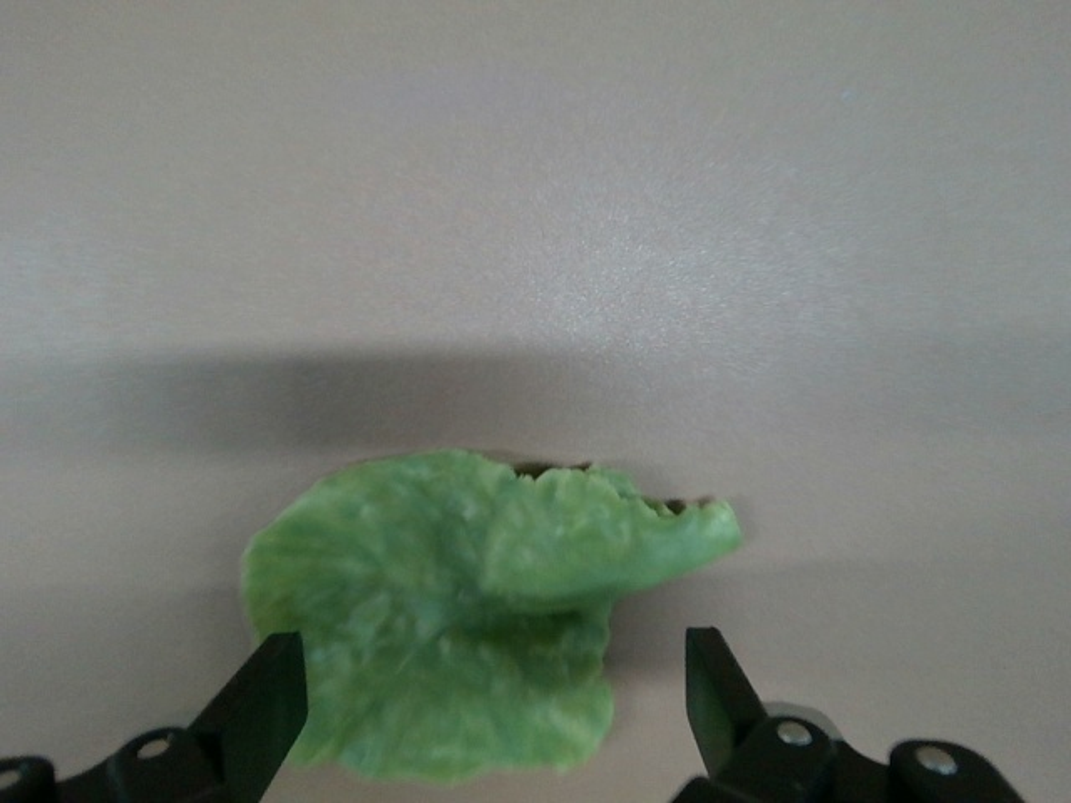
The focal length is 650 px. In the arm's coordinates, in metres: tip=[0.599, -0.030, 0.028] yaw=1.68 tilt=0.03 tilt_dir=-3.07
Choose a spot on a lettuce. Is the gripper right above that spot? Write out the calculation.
Lettuce: pixel (447, 584)
Where the gripper would land: (499, 617)
Error right in the image: about -0.013 m
Error up in the image: about 0.009 m
Image right, in the arm's axes = (cos(yaw), sin(yaw)) = (cos(1.68), sin(1.68)) = (-0.109, 0.994)
Image up, in the arm's axes = (-sin(yaw), cos(yaw)) = (-0.994, -0.109)
Move = error right * image right + error up * image up = -0.013 * (-0.109, 0.994) + 0.009 * (-0.994, -0.109) = (-0.008, -0.014) m
Target = tip + move = (0.599, -0.030) + (-0.008, -0.014) = (0.591, -0.044) m
Length of the move = sqrt((-0.008)^2 + (-0.014)^2) = 0.016 m
Lined up (within 0.02 m)? 0.016 < 0.02, so yes
